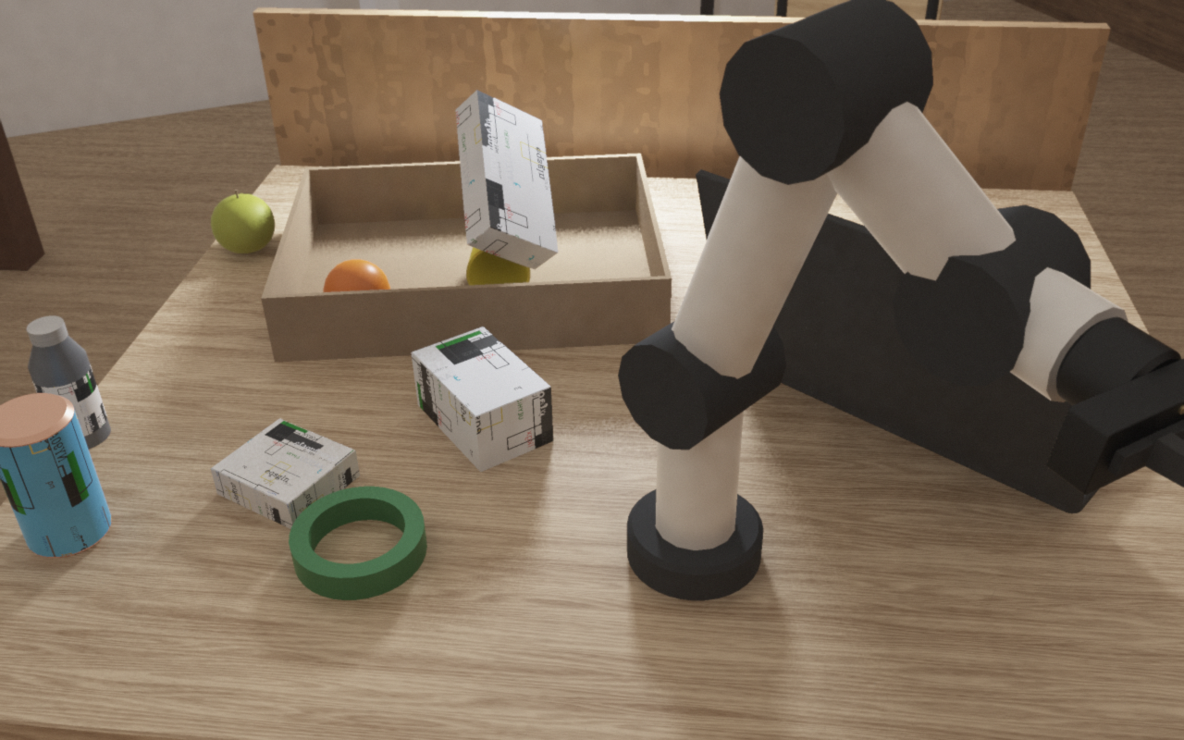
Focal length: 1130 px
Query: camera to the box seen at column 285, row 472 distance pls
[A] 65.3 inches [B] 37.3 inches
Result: [B]
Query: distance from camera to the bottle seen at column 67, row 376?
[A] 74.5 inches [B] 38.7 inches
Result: [B]
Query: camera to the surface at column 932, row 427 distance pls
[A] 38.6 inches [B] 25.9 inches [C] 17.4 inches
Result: [A]
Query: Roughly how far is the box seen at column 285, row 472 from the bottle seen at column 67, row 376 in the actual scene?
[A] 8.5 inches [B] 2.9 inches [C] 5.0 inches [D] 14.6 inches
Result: [A]
